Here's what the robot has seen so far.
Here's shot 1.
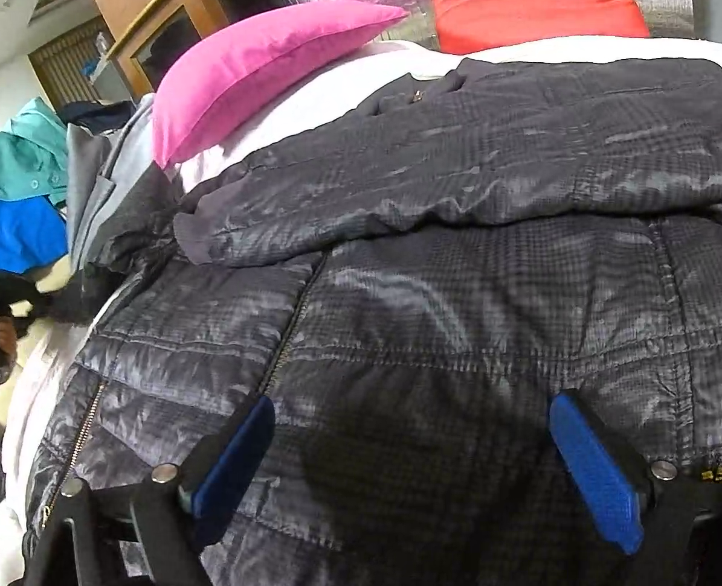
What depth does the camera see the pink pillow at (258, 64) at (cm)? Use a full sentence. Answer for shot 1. The pink pillow at (258, 64) is at a depth of 39.6 centimeters.
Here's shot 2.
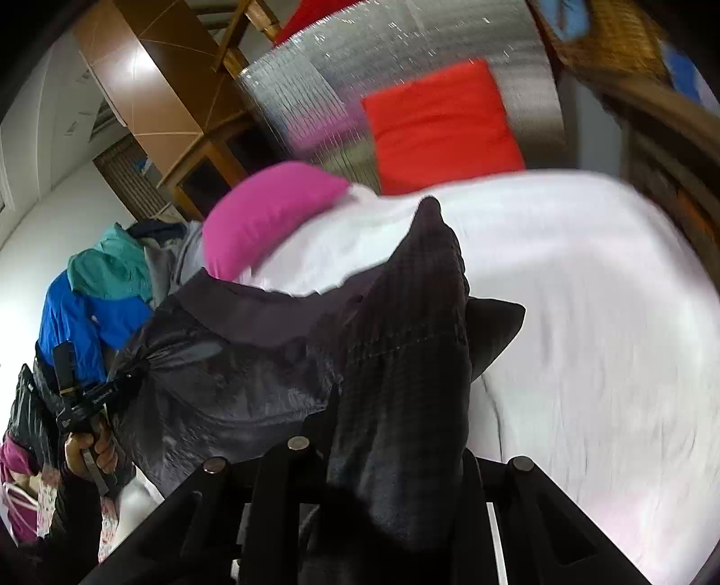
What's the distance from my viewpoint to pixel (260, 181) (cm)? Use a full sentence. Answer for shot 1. The camera sees pixel (260, 181) at a depth of 24.3 centimeters.
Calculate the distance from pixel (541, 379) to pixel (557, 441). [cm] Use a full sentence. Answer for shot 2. The distance separating pixel (541, 379) and pixel (557, 441) is roughly 7.0 centimeters.
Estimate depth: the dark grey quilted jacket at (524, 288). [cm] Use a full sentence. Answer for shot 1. The distance from the camera to the dark grey quilted jacket at (524, 288) comes out to 12.0 centimeters.
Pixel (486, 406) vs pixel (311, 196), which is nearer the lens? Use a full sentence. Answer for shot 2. Between pixel (486, 406) and pixel (311, 196), the lens is nearest to pixel (486, 406).
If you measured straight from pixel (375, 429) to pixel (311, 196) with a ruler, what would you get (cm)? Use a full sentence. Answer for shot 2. As the crow flies, pixel (375, 429) to pixel (311, 196) is 55.2 centimeters.
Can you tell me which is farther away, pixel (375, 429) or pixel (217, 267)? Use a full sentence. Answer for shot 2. Between pixel (217, 267) and pixel (375, 429), the one that lies farther from the camera is pixel (217, 267).
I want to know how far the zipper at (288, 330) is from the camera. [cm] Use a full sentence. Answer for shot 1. The depth at the zipper at (288, 330) is 16.4 centimeters.
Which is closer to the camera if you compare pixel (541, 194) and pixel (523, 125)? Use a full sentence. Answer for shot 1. Between pixel (541, 194) and pixel (523, 125), the one that comes first in depth is pixel (541, 194).
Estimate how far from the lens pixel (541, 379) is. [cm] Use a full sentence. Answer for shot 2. Relative to the camera, pixel (541, 379) sits at a depth of 24.1 centimeters.
